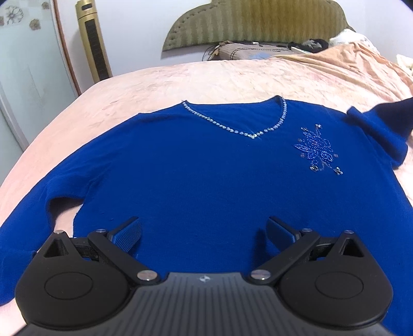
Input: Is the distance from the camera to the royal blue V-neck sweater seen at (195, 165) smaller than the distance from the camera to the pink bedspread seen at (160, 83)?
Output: Yes.
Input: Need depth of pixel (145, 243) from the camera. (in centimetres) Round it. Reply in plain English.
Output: Pixel (145, 243) is at a depth of 16 centimetres.
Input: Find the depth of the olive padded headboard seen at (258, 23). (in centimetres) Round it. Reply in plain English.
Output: The distance between the lens and the olive padded headboard seen at (258, 23) is 115 centimetres.
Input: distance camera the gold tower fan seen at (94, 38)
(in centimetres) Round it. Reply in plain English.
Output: From the lens, the gold tower fan seen at (94, 38) is about 85 centimetres away.
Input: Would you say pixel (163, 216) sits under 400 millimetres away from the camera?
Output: Yes.
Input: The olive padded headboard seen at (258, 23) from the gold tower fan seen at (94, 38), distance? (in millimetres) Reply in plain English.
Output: A straight line from the olive padded headboard seen at (258, 23) to the gold tower fan seen at (94, 38) would be 1190 millimetres long.
